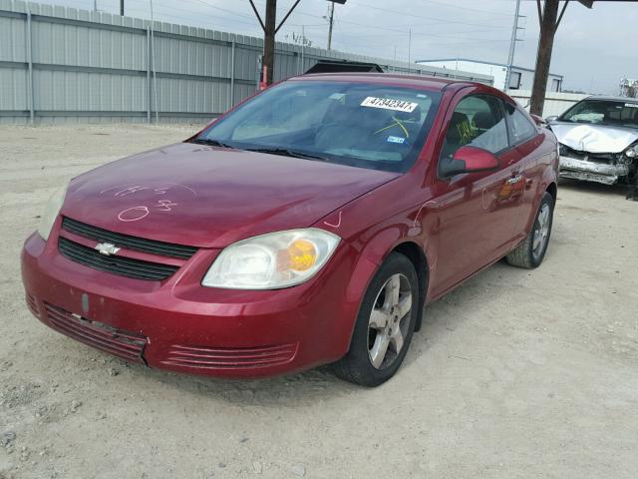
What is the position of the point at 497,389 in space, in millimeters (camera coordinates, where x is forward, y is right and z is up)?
(3213, 932, -781)

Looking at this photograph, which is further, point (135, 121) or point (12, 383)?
point (135, 121)

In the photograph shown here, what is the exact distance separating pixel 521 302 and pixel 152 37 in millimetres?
15158

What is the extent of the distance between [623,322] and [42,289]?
3.75 meters

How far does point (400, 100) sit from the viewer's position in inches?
149

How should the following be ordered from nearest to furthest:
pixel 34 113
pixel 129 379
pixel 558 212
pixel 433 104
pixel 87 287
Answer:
pixel 87 287, pixel 129 379, pixel 433 104, pixel 558 212, pixel 34 113

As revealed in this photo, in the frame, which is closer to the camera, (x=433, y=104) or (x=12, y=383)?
(x=12, y=383)

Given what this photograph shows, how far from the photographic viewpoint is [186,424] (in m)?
2.71

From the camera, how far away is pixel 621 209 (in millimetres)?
9055

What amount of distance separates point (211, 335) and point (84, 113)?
589 inches

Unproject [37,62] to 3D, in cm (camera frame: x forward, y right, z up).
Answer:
(1460, -667, 419)

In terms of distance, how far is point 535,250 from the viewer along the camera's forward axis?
5.50 m

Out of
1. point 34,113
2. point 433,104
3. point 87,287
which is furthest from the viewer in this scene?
point 34,113

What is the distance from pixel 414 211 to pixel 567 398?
4.10 ft

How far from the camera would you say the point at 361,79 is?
13.5ft

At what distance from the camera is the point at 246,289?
2.47 meters

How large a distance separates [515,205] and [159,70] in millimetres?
14832

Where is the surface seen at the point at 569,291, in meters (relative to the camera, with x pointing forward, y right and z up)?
(4.96, 2.02, -0.42)

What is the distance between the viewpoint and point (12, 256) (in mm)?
4766

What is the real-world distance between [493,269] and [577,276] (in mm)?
720

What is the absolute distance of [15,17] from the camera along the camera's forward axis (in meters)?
14.0

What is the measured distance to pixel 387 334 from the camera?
310 cm

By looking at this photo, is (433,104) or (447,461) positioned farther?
(433,104)
